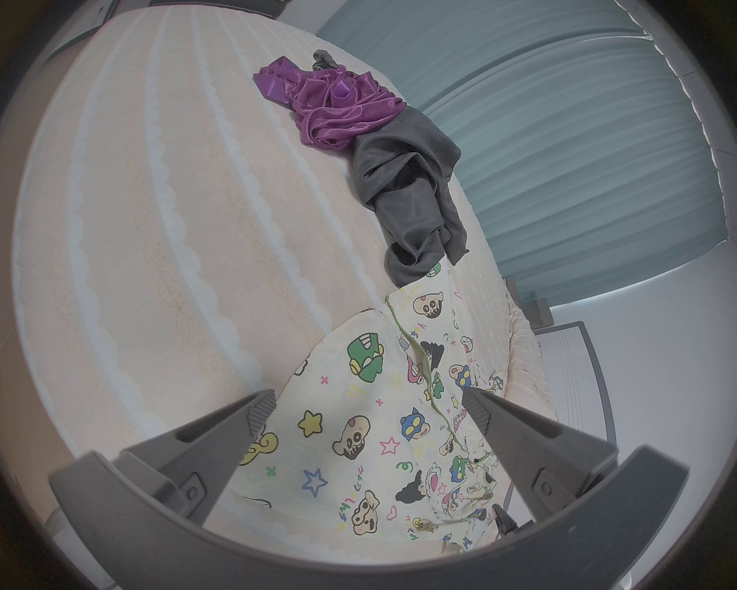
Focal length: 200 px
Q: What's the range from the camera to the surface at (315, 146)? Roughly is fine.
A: Approximately 23cm.
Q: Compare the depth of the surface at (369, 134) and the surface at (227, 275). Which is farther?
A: The surface at (369, 134).
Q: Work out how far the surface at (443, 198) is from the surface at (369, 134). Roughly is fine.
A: Approximately 16cm.
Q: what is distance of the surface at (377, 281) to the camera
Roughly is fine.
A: Approximately 24cm.
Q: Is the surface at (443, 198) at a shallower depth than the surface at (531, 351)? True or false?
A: True.
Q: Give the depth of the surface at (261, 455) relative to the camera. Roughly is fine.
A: Approximately 10cm.
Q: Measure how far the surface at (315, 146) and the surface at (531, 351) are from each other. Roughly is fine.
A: Approximately 108cm.
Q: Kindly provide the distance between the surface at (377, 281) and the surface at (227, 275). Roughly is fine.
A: Approximately 16cm.
